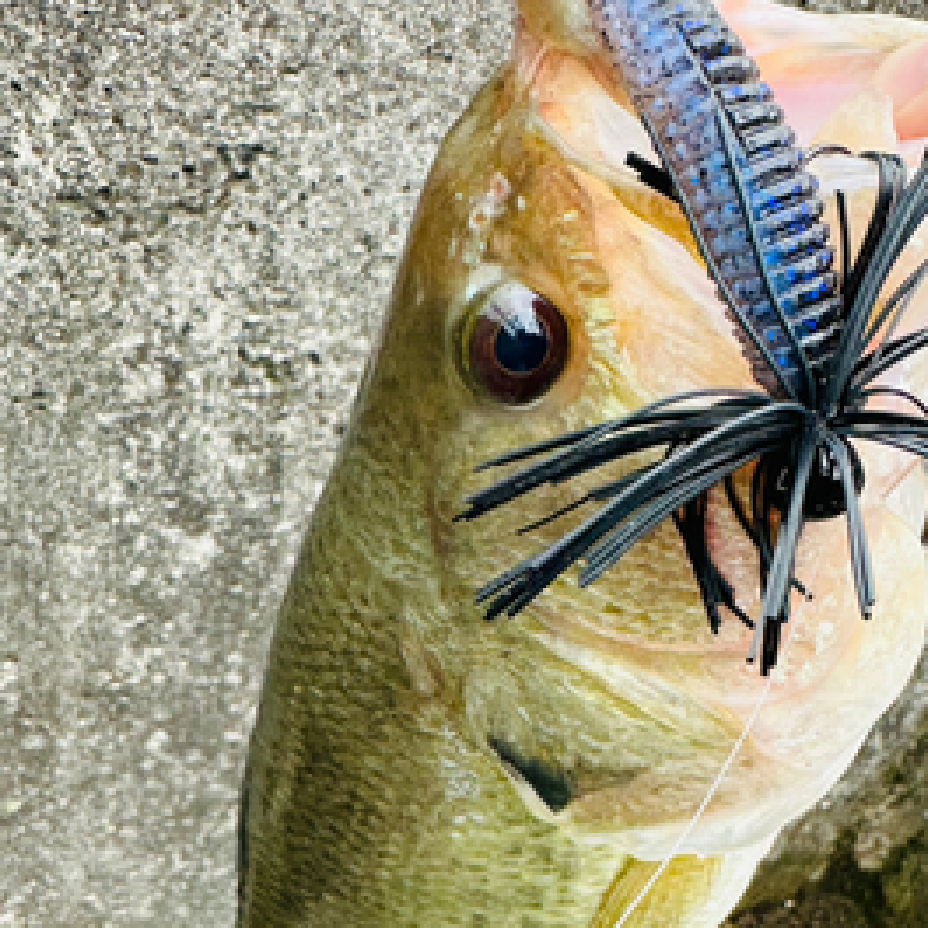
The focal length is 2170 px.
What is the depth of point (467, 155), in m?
0.321
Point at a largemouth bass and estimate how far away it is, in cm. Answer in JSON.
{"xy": [607, 681], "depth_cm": 34.8}
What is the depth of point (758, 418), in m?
0.285
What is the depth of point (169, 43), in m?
0.449
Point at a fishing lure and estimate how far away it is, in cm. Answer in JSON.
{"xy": [772, 316], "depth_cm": 28.0}
